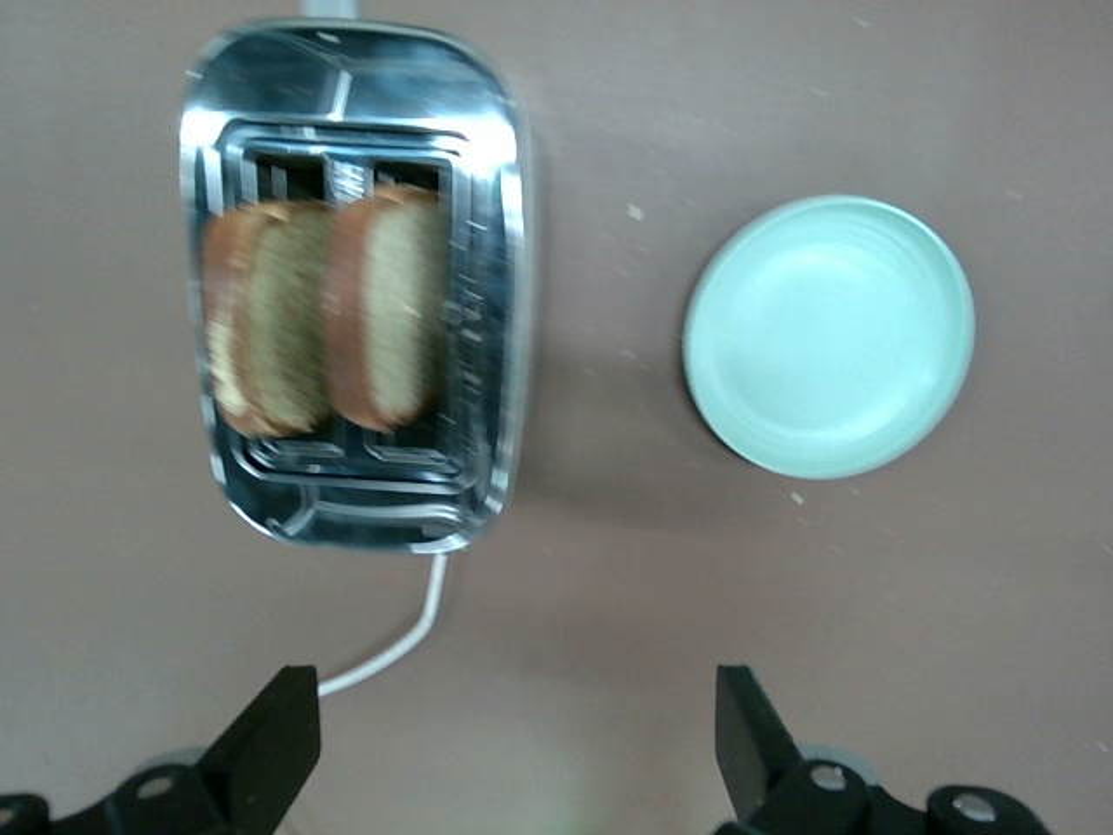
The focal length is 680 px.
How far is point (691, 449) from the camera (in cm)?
52.1
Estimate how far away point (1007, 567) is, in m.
0.55
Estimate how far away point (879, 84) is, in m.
0.45
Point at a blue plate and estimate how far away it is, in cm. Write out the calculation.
Location: (828, 329)
Edge pixels: (725, 441), (933, 233)
Apparent size = sqrt((933 - 725)**2 + (441 - 233)**2) = 294 px
Physical size ~ 19.8 cm
Distance = focal length * physical size / apparent size = 680 * 19.8 / 294 = 45.8 cm
